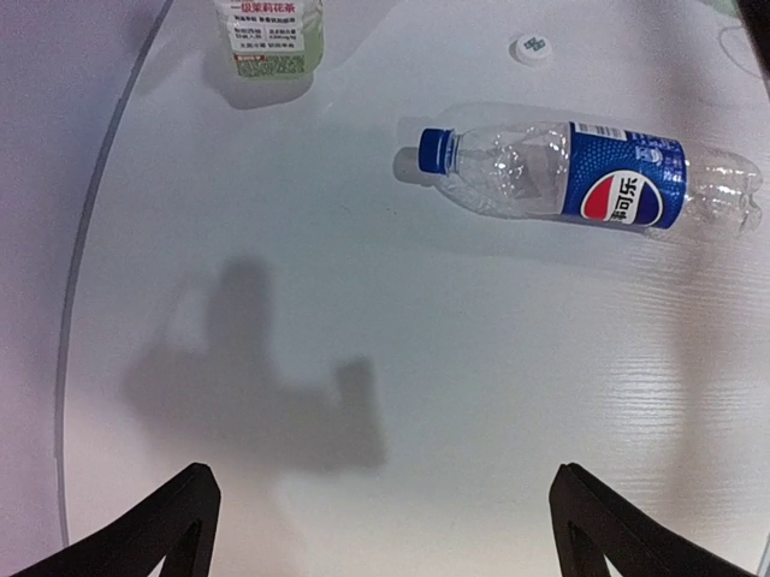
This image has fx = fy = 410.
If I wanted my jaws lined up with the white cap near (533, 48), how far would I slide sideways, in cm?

Right: 12.1 centimeters

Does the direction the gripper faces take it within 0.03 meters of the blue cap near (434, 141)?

No

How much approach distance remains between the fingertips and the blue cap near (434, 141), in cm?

20.2 centimeters

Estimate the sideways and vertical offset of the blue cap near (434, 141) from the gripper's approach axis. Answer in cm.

Right: 3.3 centimeters, up: 6.4 centimeters

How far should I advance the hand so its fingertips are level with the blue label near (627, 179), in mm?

149 millimeters

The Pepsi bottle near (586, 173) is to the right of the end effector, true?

Yes

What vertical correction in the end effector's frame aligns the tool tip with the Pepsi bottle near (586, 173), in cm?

Up: 5.5 centimeters

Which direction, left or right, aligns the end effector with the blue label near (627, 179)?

Right

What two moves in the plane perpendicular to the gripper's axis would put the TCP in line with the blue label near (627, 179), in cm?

Right: 14.2 centimeters, up: 5.5 centimeters

